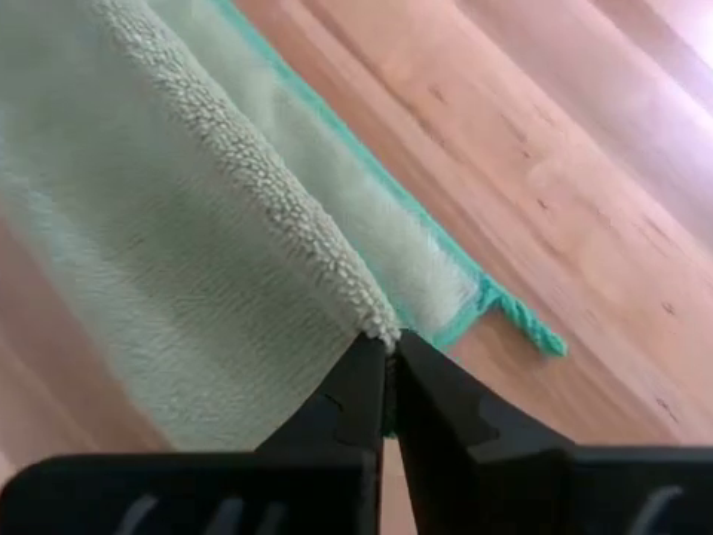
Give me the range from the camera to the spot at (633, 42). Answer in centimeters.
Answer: 19.4cm
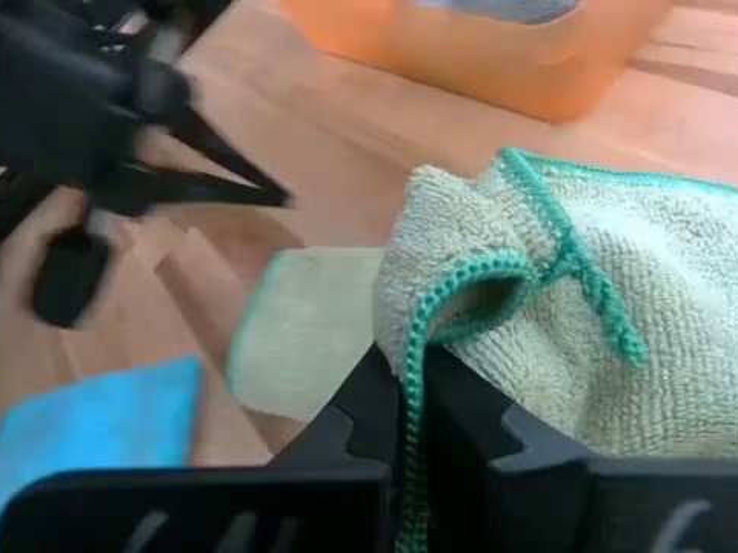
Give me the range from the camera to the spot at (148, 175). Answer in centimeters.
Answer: 22.7cm
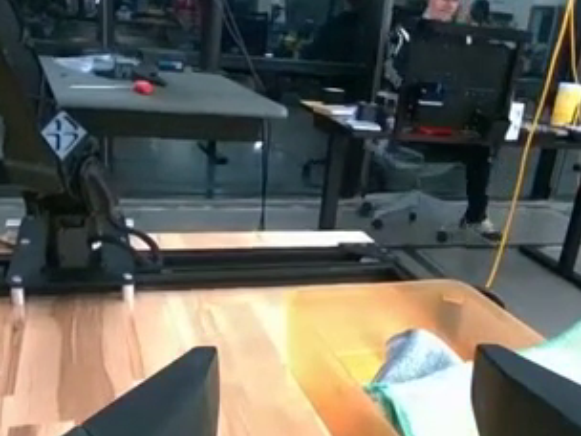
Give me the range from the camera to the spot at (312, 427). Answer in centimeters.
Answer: 46.7cm
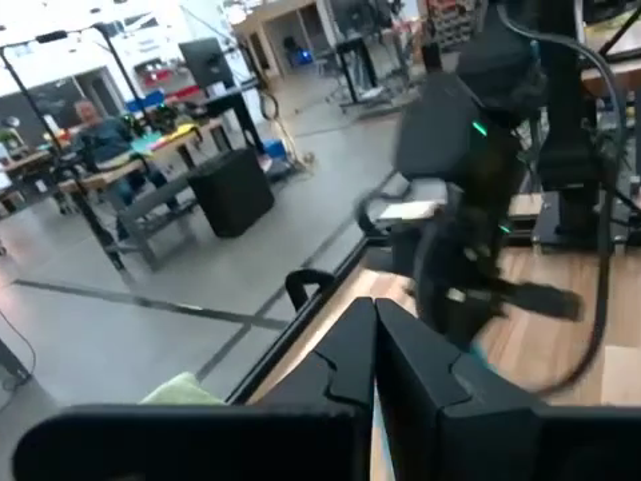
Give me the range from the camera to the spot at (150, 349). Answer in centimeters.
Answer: 258.9cm
